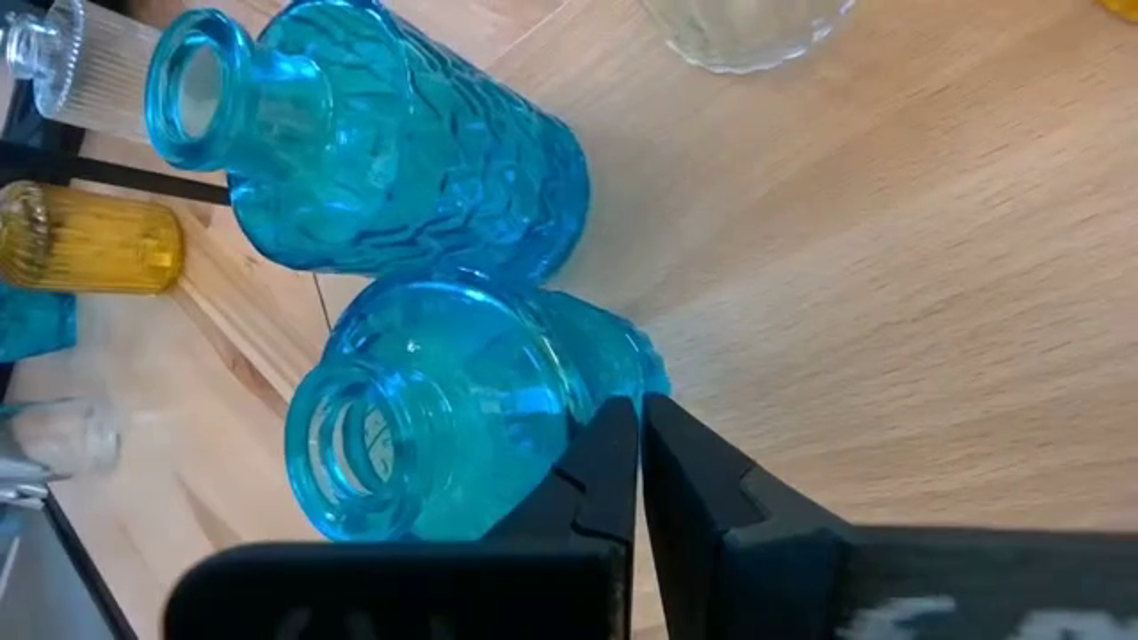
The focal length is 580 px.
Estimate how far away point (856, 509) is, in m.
0.152
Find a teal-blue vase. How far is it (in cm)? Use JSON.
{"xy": [400, 168], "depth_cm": 11.8}
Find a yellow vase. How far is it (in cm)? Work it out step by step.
Location: (93, 242)
Edges: (89, 291), (92, 195)
Size in the image = √((92 − 89)² + (291 − 195)²) = 96 px
Physical size ≈ 5.7 cm
Distance from the camera = focal length × physical size / size in the image = 580 × 5.7 / 96 = 34.4 cm
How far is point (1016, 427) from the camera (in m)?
0.136
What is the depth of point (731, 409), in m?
0.167
